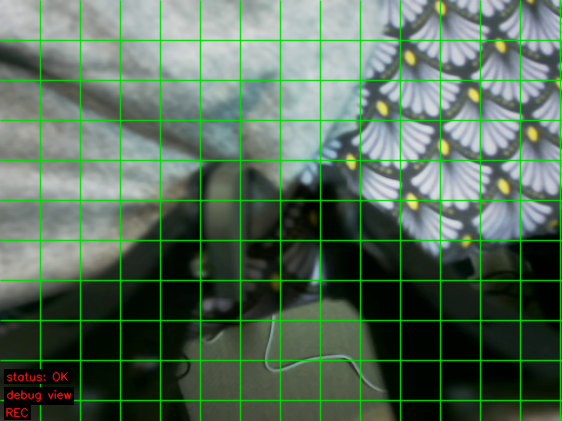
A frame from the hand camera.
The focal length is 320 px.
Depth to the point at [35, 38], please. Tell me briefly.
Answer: Somewhere near 10.4 centimeters.
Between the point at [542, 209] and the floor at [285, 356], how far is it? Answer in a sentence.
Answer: It comes to 75.0 centimeters.
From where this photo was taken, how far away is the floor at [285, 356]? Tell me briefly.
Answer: Approximately 80.5 centimeters.
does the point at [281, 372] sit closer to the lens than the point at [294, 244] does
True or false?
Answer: false
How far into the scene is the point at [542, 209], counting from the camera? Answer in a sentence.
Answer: The camera is 16.3 centimeters from the point at [542, 209].
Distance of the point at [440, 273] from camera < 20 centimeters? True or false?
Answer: true
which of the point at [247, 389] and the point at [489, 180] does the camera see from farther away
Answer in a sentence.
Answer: The point at [247, 389] is more distant.
